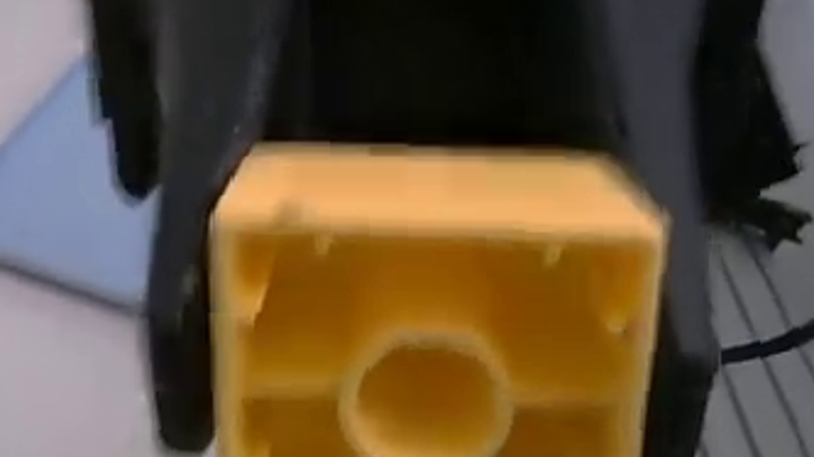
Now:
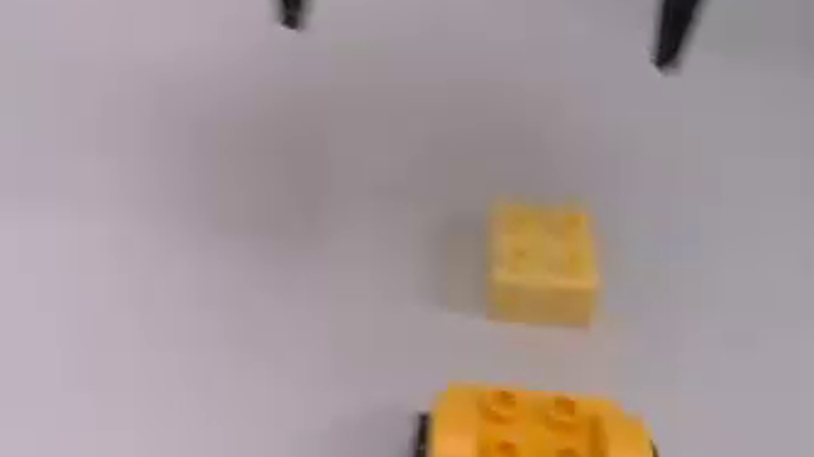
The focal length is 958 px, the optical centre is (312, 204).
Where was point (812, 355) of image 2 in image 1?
out of view
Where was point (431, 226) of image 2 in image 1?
out of view
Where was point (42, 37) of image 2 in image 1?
out of view
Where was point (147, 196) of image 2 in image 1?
out of view
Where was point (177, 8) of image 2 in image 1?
out of view
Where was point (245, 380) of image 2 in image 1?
out of view
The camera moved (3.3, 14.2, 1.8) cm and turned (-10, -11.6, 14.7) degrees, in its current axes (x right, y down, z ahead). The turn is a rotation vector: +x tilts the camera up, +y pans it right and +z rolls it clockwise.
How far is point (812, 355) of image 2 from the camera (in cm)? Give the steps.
Same point in image 1: out of view, so can't triangulate
Depth by eye ≈ 30.0 cm
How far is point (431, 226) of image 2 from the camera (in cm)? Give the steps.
Same point in image 1: out of view, so can't triangulate
Depth by eye ≈ 34.0 cm
